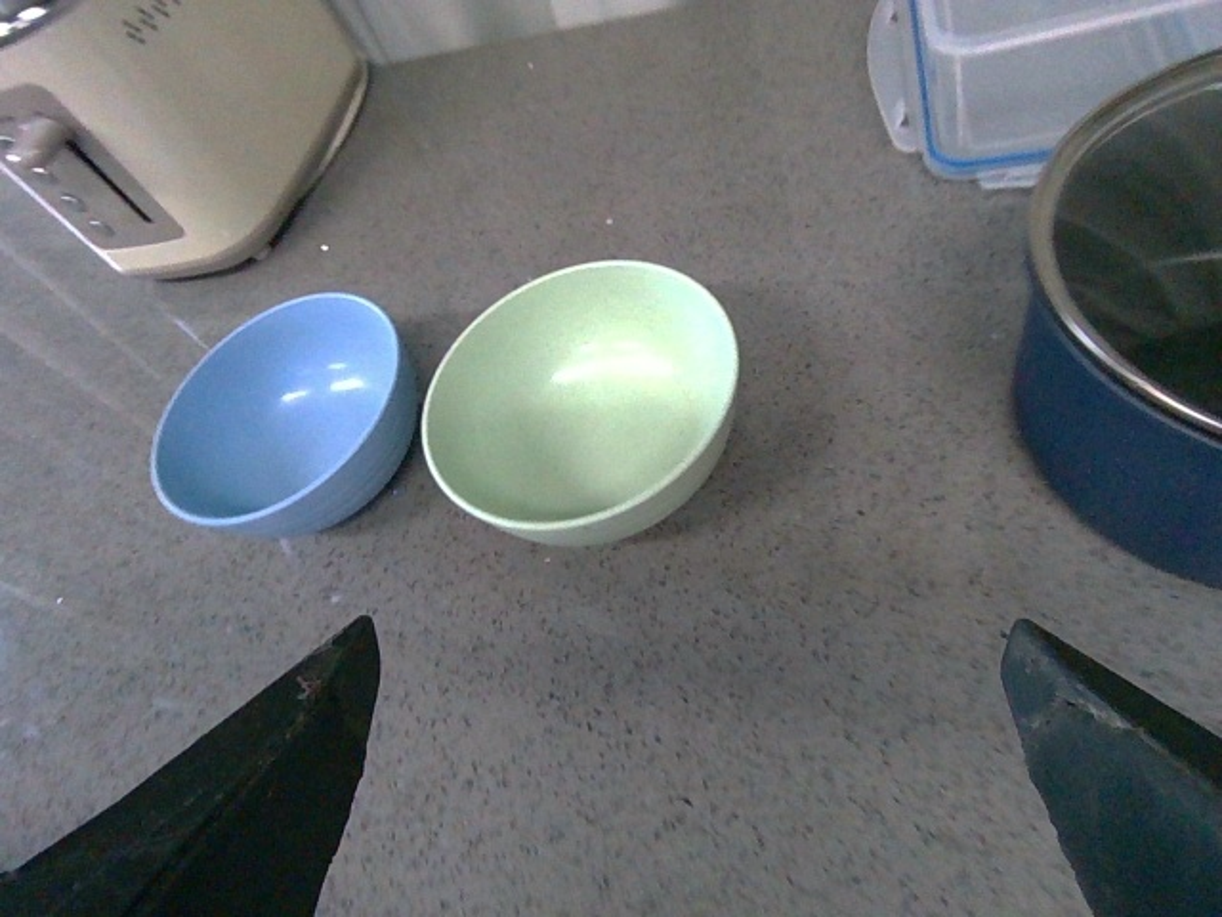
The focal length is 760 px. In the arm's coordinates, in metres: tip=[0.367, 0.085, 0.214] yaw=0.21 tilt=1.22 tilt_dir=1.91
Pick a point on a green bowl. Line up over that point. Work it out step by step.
Green bowl: at (581, 402)
Going straight down, the gripper lands at: (814, 885)
Offset right in the image ≈ -0.073 m
Offset up in the image ≈ 0.200 m
Image right, in the arm's axes = (cos(yaw), sin(yaw)) = (cos(0.21), sin(0.21)) = (0.978, 0.208)
Image up, in the arm's axes = (-sin(yaw), cos(yaw)) = (-0.208, 0.978)
Move = offset right × image right + offset up × image up = -0.073 × (0.978, 0.208) + 0.200 × (-0.208, 0.978) = (-0.113, 0.180) m
Goal = tip + move = (0.367, 0.085) + (-0.113, 0.180) = (0.254, 0.265) m
Length of the move = √((-0.113)² + 0.180²) = 0.213 m
Lined up to begin with (within 0.02 m)? 0.213 ≥ 0.02, so no
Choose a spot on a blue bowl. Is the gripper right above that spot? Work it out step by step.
Blue bowl: at (285, 413)
Going straight down, the gripper lands at: (814, 885)
Offset right in the image ≈ -0.237 m
Offset up in the image ≈ 0.226 m
Image right, in the arm's axes = (cos(yaw), sin(yaw)) = (cos(0.21), sin(0.21)) = (0.978, 0.208)
Image up, in the arm's axes = (-sin(yaw), cos(yaw)) = (-0.208, 0.978)
Move = offset right × image right + offset up × image up = -0.237 × (0.978, 0.208) + 0.226 × (-0.208, 0.978) = (-0.279, 0.172) m
Goal = tip + move = (0.367, 0.085) + (-0.279, 0.172) = (0.088, 0.257) m
Length of the move = √((-0.279)² + 0.172²) = 0.328 m
Lined up (within 0.02 m)? 0.328 ≥ 0.02, so no
